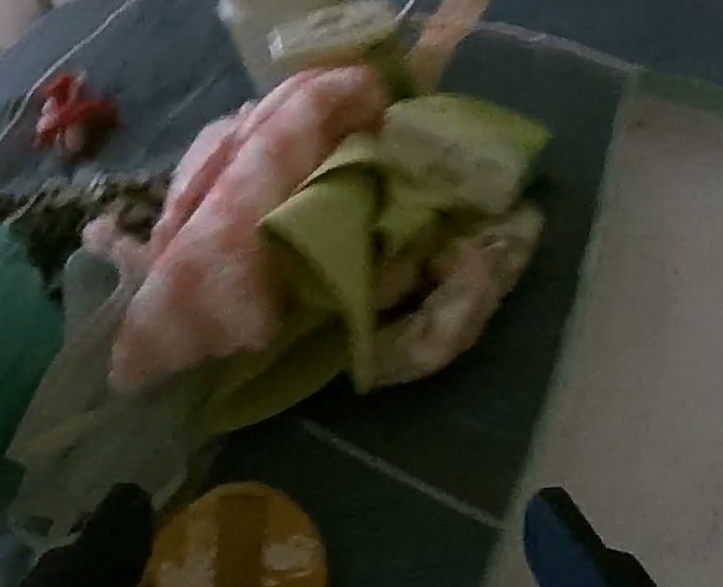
Q: Ranking the point at column 539, row 377 and the yellow round disc at column 240, row 572 by distance from the camera, which comes out farther?
A: the point at column 539, row 377
Q: Guess how far the point at column 220, row 150 is from the lens.
A: 0.177 metres
Q: How do the point at column 395, row 115 and the point at column 266, row 204 compare, which is closer to the camera?
A: the point at column 266, row 204
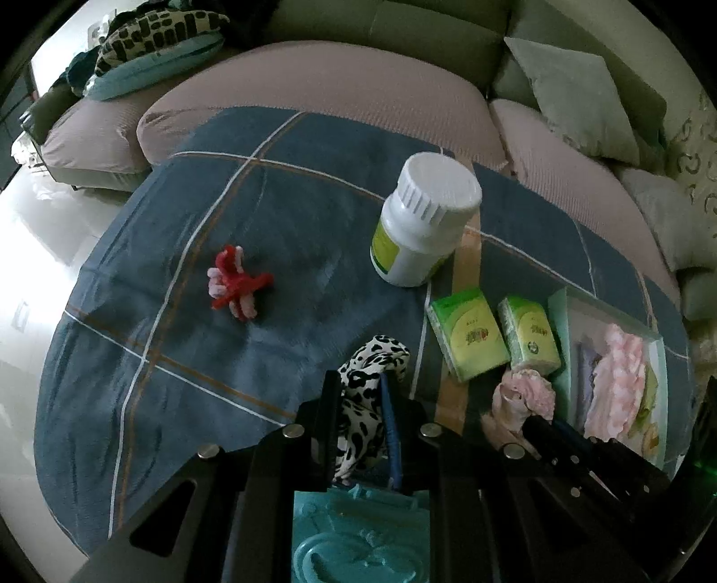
Q: Ranking the blue plaid cloth at column 233, row 216 and the leopard-print scrunchie at column 375, row 363 by distance from the camera, which comes out farther?
A: the blue plaid cloth
Q: Guess how far the red-pink pipe-cleaner toy at column 236, row 284 is from the lens.
A: 0.171 metres
Q: How do the point at column 347, row 405 and the white bottle at column 421, row 224 compare, which is closer to the camera?
A: the point at column 347, row 405
